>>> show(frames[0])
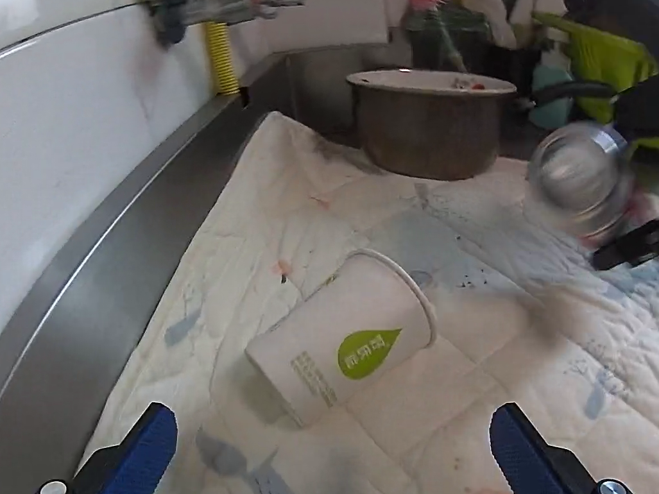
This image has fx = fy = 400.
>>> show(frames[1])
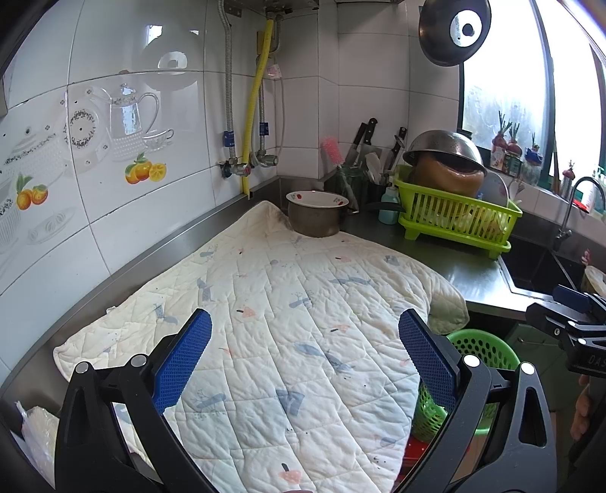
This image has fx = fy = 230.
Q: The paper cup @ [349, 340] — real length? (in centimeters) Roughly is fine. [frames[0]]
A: 8 cm
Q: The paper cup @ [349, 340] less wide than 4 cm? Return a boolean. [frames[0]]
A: false
